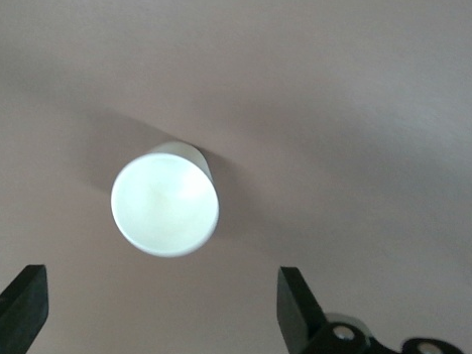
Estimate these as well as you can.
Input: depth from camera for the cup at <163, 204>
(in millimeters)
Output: 297
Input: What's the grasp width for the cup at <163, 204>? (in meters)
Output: 0.076
